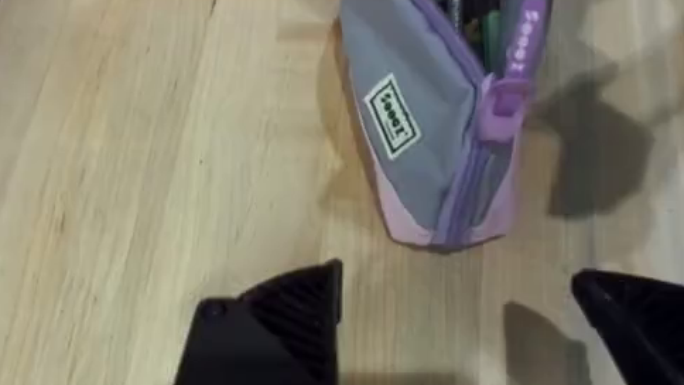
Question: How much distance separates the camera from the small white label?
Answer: 25.9 cm.

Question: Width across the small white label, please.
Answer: 1.9 cm.

